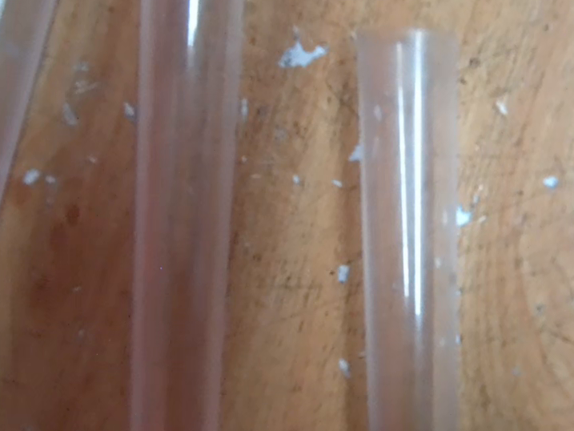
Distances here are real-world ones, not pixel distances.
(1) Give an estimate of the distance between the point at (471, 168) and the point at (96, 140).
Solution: 7 cm or so.
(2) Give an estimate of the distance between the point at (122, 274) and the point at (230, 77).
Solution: 4 cm or so.
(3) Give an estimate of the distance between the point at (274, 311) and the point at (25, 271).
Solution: 5 cm or so.
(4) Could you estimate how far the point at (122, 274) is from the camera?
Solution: About 11 cm.
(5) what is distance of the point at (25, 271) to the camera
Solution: Maybe 12 cm.
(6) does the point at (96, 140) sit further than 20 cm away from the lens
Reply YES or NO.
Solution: NO
